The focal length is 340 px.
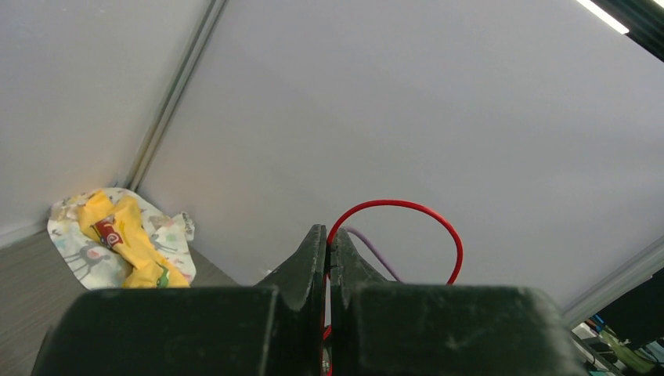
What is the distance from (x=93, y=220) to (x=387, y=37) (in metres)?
0.755

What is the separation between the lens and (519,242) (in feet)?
2.377

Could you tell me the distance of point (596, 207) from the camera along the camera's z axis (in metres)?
0.671

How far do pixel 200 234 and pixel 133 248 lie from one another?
0.212m

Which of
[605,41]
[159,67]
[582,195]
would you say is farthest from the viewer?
[159,67]

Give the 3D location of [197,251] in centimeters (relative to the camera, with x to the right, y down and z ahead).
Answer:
(-36.1, 16.6, 90.7)

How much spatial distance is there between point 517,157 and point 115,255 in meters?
0.854

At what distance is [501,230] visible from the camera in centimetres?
72.7

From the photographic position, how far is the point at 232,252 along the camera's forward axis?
0.912 meters

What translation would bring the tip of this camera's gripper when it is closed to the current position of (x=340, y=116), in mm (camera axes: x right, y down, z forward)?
(21, -180, 595)

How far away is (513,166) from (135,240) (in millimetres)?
837

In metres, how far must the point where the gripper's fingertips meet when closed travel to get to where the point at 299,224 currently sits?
0.699

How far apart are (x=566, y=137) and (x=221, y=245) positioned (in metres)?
0.840

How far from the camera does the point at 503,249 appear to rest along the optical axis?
736 millimetres

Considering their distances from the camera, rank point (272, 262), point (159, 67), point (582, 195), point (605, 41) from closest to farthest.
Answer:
1. point (605, 41)
2. point (582, 195)
3. point (159, 67)
4. point (272, 262)

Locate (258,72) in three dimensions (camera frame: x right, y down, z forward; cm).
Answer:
(-16.5, -26.5, 76.2)

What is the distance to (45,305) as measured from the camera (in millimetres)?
595

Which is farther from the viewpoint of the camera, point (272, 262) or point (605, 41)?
point (272, 262)

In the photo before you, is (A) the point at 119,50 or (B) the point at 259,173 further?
(B) the point at 259,173

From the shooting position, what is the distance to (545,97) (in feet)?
2.108

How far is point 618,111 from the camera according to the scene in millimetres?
622

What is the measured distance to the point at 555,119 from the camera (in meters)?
0.648

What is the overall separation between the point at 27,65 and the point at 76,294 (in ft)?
1.353

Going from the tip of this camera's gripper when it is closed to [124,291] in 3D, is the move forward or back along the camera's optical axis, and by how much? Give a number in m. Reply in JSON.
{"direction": "back", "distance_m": 0.115}

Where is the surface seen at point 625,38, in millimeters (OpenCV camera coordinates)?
(522, -269, 595)

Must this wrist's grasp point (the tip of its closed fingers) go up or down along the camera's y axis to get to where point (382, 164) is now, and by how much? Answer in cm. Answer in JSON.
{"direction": "up", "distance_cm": 7.5}

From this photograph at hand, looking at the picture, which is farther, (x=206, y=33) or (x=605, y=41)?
(x=206, y=33)
